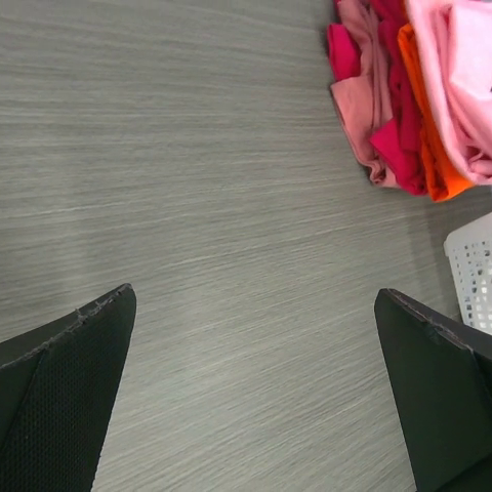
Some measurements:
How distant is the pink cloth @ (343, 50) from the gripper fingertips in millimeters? 372 millimetres
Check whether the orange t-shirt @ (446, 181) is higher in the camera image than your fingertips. yes
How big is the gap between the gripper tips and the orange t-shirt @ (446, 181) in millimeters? 319 millimetres
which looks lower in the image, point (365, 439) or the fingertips point (365, 439)
